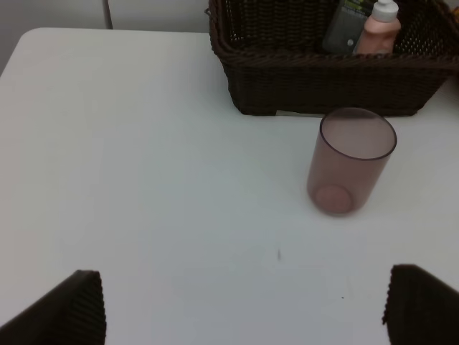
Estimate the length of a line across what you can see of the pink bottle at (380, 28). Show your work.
Physical size ≈ 3.9 cm
Endpoints: (365, 23), (397, 34)
Apparent size = √((397 - 365)² + (34 - 23)²) = 34 px
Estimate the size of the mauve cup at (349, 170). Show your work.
Physical size ≈ 10.4 cm
Endpoints: (340, 213), (364, 109)
Apparent size = √((364 - 340)² + (213 - 109)²) = 107 px
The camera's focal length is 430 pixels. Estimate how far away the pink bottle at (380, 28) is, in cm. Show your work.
Depth = focal length × physical size / apparent size = 430 × 3.9 / 34 = 49.3 cm
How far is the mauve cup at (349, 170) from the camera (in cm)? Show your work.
Depth = focal length × physical size / apparent size = 430 × 10.4 / 107 = 41.8 cm
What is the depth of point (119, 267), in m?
0.398
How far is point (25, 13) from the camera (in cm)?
66.4
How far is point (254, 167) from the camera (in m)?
0.485
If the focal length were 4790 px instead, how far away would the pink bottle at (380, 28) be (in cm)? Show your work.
Depth = focal length × physical size / apparent size = 4790 × 3.9 / 34 = 549.4 cm
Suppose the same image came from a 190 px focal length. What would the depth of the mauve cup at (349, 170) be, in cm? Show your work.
Depth = focal length × physical size / apparent size = 190 × 10.4 / 107 = 18.5 cm
